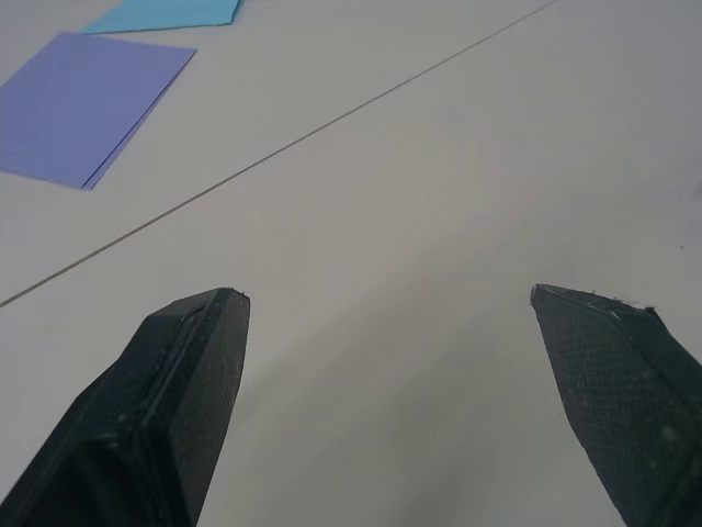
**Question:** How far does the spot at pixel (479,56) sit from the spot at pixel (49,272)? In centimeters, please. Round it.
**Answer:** Around 30 centimeters.

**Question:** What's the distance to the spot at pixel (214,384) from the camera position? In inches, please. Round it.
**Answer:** Around 3 inches.

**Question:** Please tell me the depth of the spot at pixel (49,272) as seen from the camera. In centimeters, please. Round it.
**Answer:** Around 23 centimeters.

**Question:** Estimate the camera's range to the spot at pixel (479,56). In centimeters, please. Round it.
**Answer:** Around 30 centimeters.

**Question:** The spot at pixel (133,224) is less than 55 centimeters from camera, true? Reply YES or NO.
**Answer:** YES.

